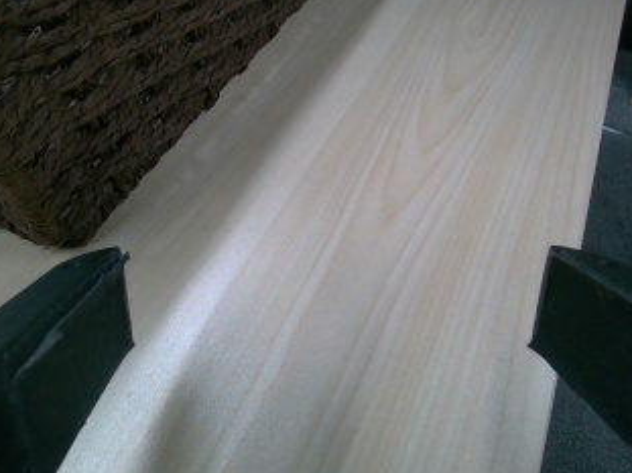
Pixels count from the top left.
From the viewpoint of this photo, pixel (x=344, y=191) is 17.0 centimetres away.
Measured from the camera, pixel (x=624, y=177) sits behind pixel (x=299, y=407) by 19.0 centimetres.
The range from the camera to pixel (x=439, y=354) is 14.3 centimetres.
